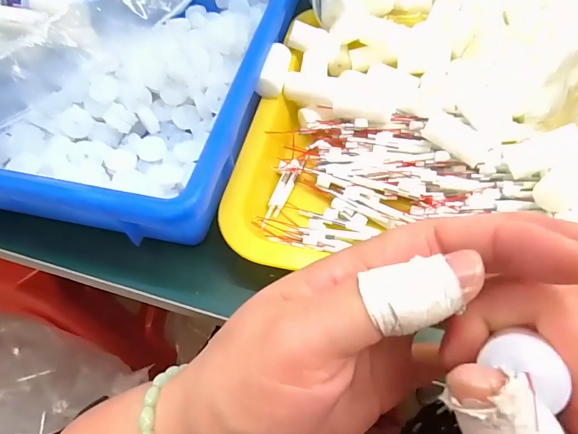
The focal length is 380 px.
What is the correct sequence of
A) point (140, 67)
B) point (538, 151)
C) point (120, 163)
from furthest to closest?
point (140, 67), point (120, 163), point (538, 151)

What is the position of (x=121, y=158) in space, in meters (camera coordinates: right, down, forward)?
(-0.121, -0.042, 0.274)

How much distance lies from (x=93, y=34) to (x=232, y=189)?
188 millimetres

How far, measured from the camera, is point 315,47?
0.307 m

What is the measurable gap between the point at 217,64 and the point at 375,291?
24.8 centimetres

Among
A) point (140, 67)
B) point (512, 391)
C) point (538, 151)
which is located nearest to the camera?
point (512, 391)

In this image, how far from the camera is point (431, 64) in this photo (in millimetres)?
310

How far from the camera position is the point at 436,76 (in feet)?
1.016

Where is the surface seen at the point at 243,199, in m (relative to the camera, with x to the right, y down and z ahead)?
(-0.029, -0.011, 0.240)

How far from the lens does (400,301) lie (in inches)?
4.15

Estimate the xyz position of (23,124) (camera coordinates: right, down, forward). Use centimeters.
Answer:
(-19.2, -6.7, 27.4)

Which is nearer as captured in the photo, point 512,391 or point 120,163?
point 512,391

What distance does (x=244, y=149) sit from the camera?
0.845 ft

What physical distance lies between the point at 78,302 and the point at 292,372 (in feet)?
1.942

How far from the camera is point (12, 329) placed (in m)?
0.596

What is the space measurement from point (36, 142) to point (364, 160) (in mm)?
232

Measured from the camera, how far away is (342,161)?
0.877ft

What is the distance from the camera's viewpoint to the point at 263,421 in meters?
0.110

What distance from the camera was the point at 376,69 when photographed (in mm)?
314

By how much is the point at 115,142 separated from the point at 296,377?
0.245m

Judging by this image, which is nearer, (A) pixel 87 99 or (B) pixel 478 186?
(B) pixel 478 186

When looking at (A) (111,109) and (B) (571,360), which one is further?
(A) (111,109)

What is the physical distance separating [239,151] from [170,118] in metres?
0.079
